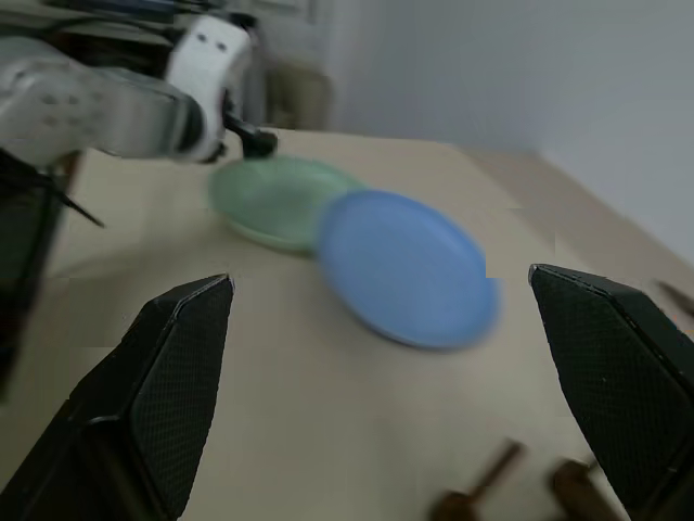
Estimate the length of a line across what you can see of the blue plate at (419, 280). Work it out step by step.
Physical size ≈ 18.5 cm
Edges: (329, 208), (484, 332)
Size in pixels = sqrt((484 - 329)^2 + (332 - 208)^2) = 198 px
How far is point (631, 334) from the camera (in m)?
0.068
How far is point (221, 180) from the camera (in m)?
0.476
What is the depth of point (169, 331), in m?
0.068
